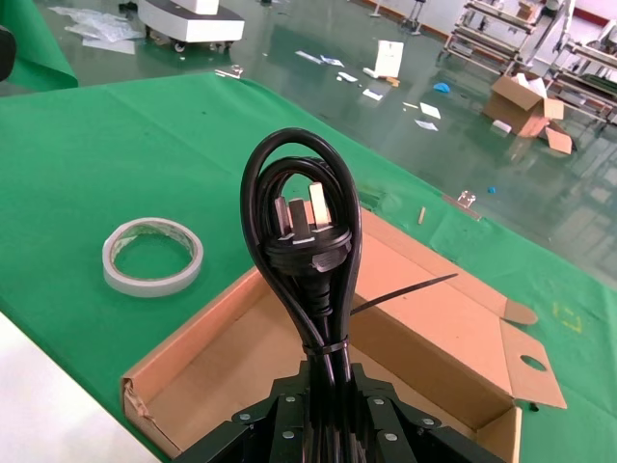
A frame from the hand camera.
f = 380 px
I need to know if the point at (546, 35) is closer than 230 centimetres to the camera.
No

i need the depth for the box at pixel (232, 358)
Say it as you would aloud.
Thirty-one centimetres

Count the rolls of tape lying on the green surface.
There is one roll of tape on the green surface.

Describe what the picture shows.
A black gripper holds a bundled black power cable above an open cardboard box on a green-covered table, with a roll of tape to the left and a littered workshop floor behind.

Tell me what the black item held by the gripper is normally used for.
Supplying mains power to an electrical device.

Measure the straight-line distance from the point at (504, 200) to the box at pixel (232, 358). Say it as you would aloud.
Two hundred eighty-nine centimetres

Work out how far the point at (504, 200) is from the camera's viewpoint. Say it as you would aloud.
Two hundred seventy-six centimetres

